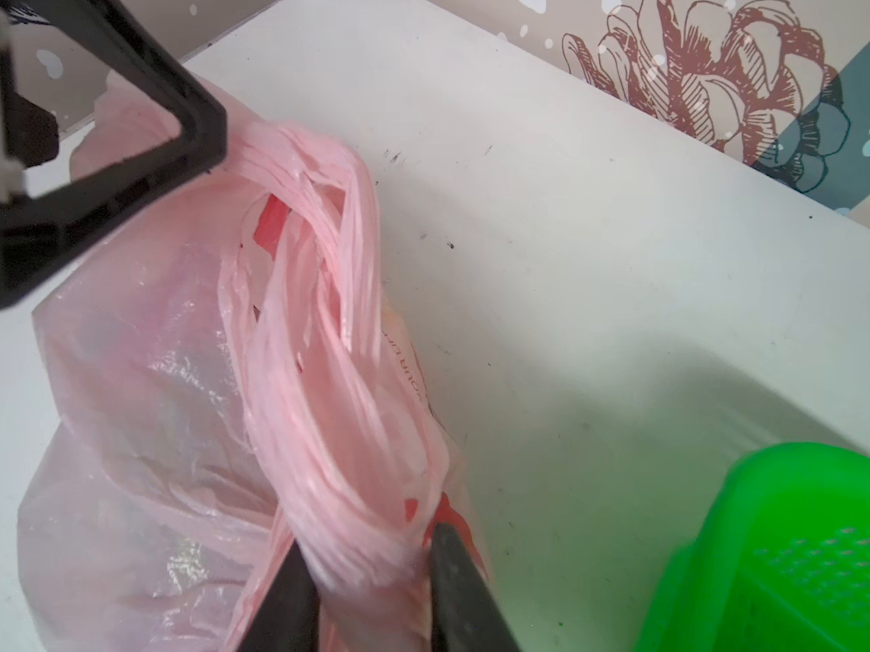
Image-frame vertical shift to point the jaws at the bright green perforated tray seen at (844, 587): Down
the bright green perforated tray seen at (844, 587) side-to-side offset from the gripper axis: Right 24.2 centimetres
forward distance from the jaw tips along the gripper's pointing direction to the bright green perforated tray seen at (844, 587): 8.2 centimetres
